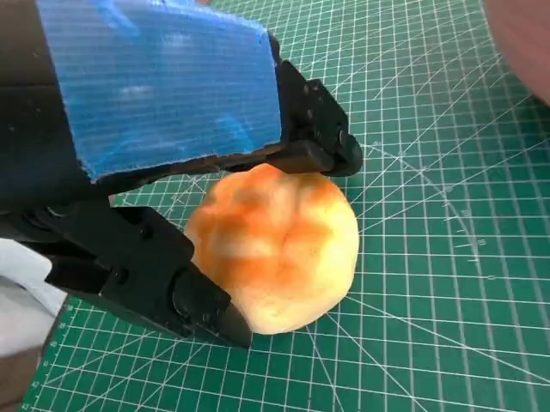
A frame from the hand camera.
Q: Need depth of the surface at column 432, row 277 from the camera.
A: about 14.4 centimetres
Q: What's the as-the-crow-flies distance from the surface at column 498, row 277 to the surface at column 285, row 218?
A: about 9.1 centimetres
Q: Estimate, in the real 3D scene, the distance from the surface at column 468, row 266 to the surface at column 274, row 252.
A: about 8.4 centimetres
Q: need distance the surface at column 432, row 277 to the surface at column 517, row 37
A: about 9.9 centimetres
